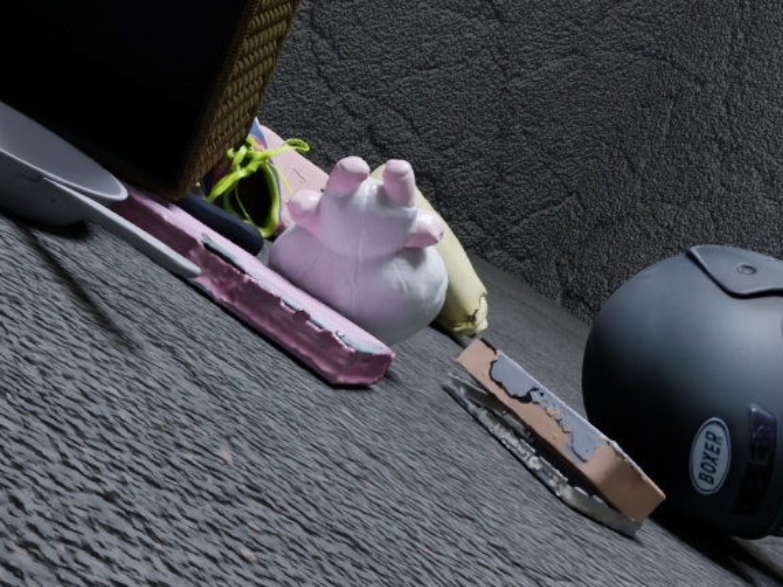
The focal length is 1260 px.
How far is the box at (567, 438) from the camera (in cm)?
98.2
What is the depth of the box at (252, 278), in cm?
89.9
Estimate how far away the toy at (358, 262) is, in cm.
94.4
